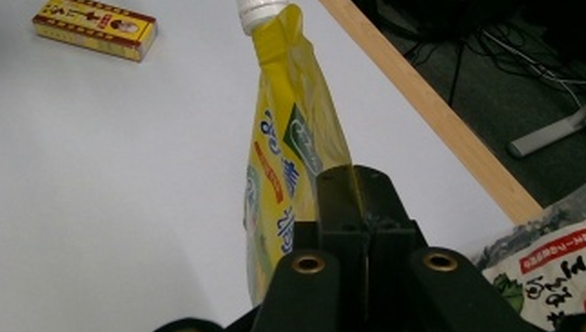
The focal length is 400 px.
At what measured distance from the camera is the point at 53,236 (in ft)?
1.18

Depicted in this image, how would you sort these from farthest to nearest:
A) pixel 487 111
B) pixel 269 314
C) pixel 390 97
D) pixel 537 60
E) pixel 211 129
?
pixel 537 60, pixel 487 111, pixel 390 97, pixel 211 129, pixel 269 314

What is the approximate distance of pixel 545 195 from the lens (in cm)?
137.0

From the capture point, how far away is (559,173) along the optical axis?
1.44 m

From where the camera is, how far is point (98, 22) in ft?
1.57

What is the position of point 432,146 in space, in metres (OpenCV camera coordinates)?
(0.179, -0.026, 0.494)

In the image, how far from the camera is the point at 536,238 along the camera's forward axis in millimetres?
271

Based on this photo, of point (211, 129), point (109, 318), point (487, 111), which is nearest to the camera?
point (109, 318)

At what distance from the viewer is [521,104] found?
5.416 ft

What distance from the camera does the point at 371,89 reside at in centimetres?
53.1

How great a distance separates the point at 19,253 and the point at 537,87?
1986mm

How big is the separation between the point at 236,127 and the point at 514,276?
0.32 meters

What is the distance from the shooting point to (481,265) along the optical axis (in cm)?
31.1

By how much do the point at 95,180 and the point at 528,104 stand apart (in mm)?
1781

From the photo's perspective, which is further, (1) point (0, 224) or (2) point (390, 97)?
(2) point (390, 97)

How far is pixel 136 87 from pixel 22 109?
11.3cm

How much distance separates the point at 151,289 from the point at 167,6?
1.269 feet

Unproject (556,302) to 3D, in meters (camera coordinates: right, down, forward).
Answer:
(0.166, 0.086, 0.237)

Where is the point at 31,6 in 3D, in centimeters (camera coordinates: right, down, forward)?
(-32.2, -19.7, 50.5)

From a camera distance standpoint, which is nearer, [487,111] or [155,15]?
[155,15]

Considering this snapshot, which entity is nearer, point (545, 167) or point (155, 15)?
point (155, 15)

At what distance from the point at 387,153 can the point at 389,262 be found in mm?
411

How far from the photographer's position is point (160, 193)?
0.40m
